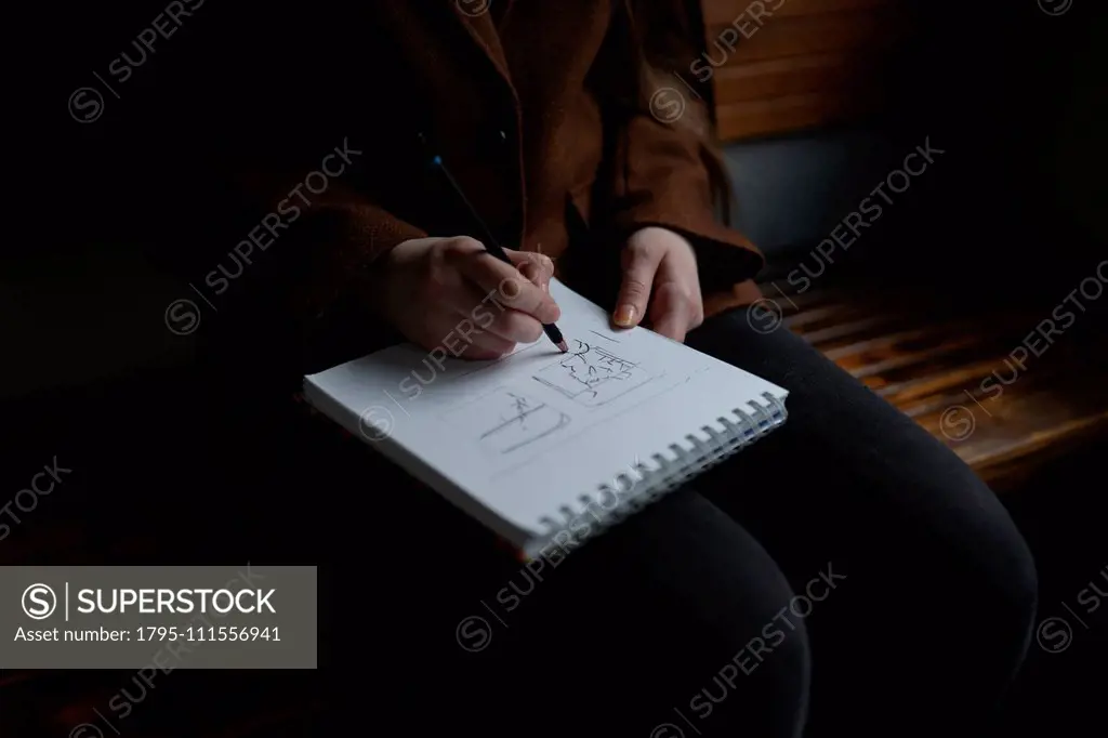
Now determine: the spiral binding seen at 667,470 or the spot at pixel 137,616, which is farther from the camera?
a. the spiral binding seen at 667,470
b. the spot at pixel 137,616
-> b.
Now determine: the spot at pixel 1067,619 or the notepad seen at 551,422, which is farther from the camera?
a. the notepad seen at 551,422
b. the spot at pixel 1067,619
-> b.
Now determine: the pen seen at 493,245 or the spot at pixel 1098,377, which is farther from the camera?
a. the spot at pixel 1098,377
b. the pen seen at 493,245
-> a.
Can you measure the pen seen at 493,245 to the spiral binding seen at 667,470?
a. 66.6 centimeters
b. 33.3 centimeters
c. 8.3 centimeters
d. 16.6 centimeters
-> d.
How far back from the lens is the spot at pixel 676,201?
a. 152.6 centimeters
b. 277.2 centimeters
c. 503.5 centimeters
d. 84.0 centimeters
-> d.
